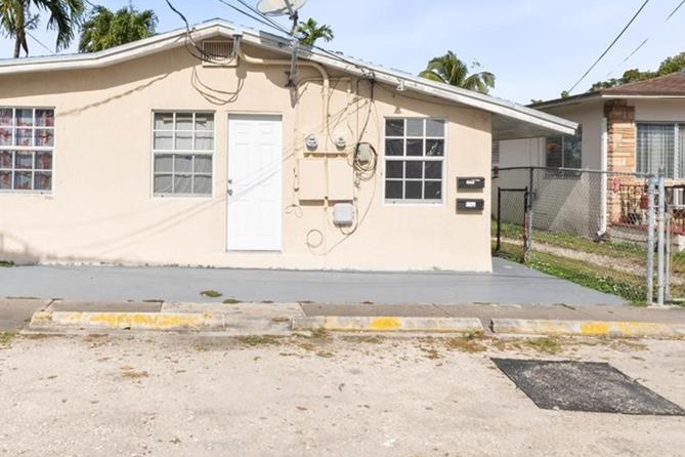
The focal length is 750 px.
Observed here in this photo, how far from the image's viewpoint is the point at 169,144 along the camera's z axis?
11032 millimetres

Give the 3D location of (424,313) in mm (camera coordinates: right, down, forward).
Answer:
(858, 928, 8758)

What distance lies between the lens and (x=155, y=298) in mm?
8818

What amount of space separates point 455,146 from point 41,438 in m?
8.38

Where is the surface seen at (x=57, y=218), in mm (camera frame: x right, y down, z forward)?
(-4344, -148, 10825)

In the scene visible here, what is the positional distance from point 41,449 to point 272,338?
339 centimetres

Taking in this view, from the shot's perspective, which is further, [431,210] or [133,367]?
[431,210]

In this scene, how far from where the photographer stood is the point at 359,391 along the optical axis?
601cm

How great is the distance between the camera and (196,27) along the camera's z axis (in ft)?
34.4

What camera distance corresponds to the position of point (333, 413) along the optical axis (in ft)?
17.9

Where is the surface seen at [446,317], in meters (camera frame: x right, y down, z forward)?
(1.08, 0.95, 8.59)

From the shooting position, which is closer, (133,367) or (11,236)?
(133,367)

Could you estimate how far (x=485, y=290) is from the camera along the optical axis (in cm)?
1049

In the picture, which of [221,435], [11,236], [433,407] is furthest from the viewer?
[11,236]

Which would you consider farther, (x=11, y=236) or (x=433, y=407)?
(x=11, y=236)

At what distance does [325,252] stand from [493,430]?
21.1ft

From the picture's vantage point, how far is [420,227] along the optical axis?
38.8ft

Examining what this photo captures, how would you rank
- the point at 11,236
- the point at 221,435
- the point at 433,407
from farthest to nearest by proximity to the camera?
the point at 11,236
the point at 433,407
the point at 221,435

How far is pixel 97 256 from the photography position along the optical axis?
1100 centimetres

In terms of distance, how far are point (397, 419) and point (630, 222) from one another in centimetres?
1381

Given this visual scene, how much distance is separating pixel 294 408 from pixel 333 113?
6.58 m

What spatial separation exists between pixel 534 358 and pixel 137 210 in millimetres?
6193

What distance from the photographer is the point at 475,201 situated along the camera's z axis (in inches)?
465
